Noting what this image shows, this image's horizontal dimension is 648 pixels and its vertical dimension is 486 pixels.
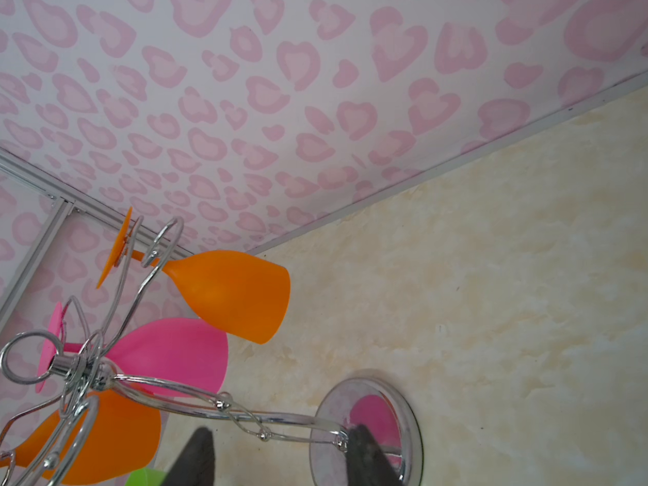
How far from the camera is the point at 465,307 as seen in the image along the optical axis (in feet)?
1.351

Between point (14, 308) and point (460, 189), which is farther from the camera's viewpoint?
point (14, 308)

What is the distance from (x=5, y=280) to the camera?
0.641 metres

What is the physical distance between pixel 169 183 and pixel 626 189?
688 mm

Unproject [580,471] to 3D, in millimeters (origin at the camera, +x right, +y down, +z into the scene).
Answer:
(193, 164, 294)

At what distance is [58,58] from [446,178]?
60.4cm

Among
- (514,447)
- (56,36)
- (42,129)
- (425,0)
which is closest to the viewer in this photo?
(514,447)

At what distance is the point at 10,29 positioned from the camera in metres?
0.455

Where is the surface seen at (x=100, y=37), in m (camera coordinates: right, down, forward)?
(-0.315, -0.272, 0.452)

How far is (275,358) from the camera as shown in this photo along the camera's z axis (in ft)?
1.930

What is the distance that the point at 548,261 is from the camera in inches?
14.91

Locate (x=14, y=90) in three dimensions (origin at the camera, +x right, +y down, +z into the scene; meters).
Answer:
(-0.544, -0.253, 0.542)

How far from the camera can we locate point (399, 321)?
460mm

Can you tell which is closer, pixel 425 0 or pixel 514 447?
pixel 514 447

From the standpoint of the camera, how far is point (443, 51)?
424 mm

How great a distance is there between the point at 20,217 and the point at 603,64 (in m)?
1.010

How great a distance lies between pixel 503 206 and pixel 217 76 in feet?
1.328

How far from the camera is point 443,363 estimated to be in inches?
15.72

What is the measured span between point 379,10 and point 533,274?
30.7cm

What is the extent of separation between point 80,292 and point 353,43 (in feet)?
2.493

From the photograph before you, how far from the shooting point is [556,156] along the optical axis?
0.423m

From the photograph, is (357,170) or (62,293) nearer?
(357,170)

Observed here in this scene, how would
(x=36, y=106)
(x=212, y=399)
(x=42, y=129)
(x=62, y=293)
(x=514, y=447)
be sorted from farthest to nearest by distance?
(x=62, y=293)
(x=42, y=129)
(x=36, y=106)
(x=514, y=447)
(x=212, y=399)
